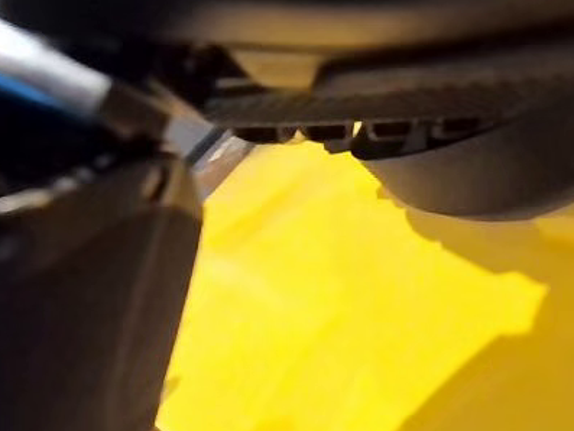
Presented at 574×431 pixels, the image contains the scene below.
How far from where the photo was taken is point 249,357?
0.210 metres

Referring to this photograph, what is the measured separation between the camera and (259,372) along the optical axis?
19.7 centimetres

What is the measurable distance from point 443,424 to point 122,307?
11.2cm

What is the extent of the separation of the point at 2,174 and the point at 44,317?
1.5cm

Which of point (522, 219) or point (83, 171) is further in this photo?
point (522, 219)

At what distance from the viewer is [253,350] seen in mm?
212

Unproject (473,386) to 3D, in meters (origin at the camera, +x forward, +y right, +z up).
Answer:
(0.130, 0.057, -0.053)

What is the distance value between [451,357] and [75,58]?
0.135 metres

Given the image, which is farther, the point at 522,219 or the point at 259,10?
the point at 522,219

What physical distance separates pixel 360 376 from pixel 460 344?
0.125ft

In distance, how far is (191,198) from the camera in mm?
65

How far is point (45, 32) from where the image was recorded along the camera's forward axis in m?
0.054

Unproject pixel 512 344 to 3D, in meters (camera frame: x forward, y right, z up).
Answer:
(0.131, 0.070, -0.040)

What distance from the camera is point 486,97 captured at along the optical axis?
0.064m

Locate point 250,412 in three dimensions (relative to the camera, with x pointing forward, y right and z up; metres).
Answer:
(0.184, -0.015, -0.083)

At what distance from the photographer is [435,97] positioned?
64mm

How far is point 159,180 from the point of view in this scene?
57 mm

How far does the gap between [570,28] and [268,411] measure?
6.62 inches

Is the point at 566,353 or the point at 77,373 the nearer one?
the point at 77,373

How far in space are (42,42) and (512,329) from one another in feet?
0.462

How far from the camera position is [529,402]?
0.117 m
